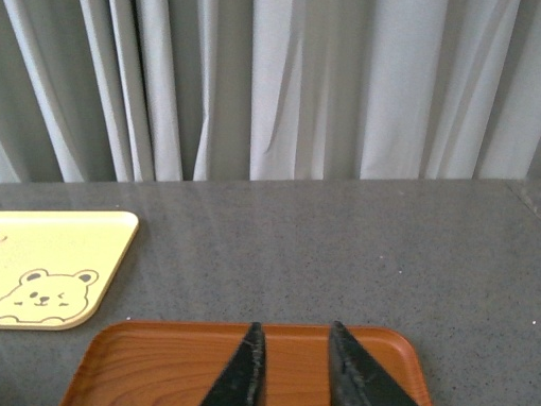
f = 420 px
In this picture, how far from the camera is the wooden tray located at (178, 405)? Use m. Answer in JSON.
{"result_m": 0.352}
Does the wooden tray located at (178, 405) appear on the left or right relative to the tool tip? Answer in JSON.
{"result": "left"}
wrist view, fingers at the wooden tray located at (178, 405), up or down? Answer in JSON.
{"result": "down"}
